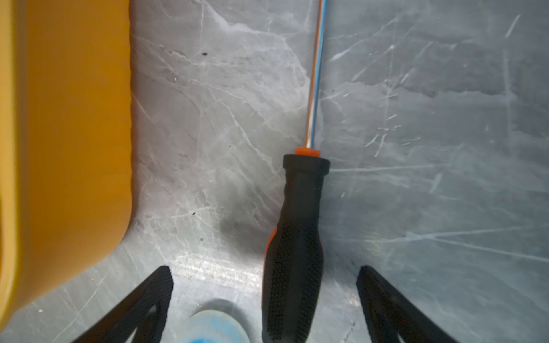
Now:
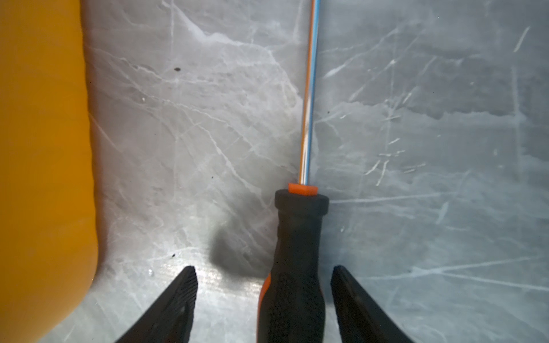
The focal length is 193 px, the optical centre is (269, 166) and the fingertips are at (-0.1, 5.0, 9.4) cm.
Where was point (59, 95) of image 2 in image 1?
[111, 70]
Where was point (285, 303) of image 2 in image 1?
[288, 244]
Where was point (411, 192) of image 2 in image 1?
[406, 163]
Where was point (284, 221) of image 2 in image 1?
[290, 180]
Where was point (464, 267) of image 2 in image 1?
[456, 233]
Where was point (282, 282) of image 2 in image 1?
[286, 228]
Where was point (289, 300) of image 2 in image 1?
[292, 242]
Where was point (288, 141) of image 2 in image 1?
[297, 116]
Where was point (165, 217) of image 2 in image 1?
[188, 179]
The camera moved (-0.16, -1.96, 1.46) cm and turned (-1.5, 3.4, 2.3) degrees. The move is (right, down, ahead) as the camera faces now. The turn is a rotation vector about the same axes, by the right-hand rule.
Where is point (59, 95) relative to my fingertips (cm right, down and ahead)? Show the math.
In image 1: (111, 70)
Lens distortion: small, but non-square pixels can throw off triangulation
Depth by eye: about 8.9 cm
Right of the camera: about -9.7 cm
Down from the camera: about -3.1 cm
Offset = (right, down, depth) - fingertips = (-9.7, -3.1, 8.9) - (-0.1, 5.0, 9.4) = (-9.6, -8.1, -0.5) cm
Would the fingertips close on that exact spot? no
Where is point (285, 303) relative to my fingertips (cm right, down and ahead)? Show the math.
In image 1: (288, 244)
Lens distortion: small
With the camera's turn undone = (288, 244) rotated by (1.5, -3.4, -2.3) degrees = (279, 237)
Disparity in y = 237 - 303 = -66 px
Pixels from centre = 237 - 166 = 71 px
Depth = (focal length * move down - pixels from centre * move ahead) / disparity = (193 * (-1.96) - 71 * 1.46) / (-66) = (-378.28 - 103.66) / (-66) = -481.94 / (-66) = 7.3 cm
Right of the camera: about 0.6 cm
Down from the camera: about 4.9 cm
Offset = (right, down, depth) - fingertips = (0.6, 4.9, 7.3) - (-0.1, 5.0, 9.4) = (0.7, -0.1, -2.1) cm
Would the fingertips close on that exact spot? maybe
